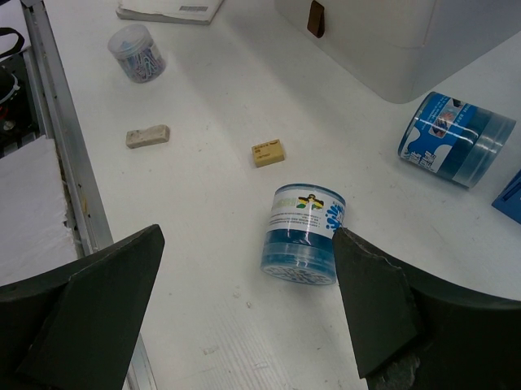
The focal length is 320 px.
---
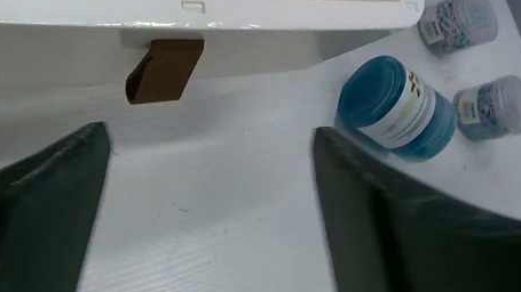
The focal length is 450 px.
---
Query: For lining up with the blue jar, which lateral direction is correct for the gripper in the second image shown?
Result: Right.
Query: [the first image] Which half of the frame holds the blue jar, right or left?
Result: Right.
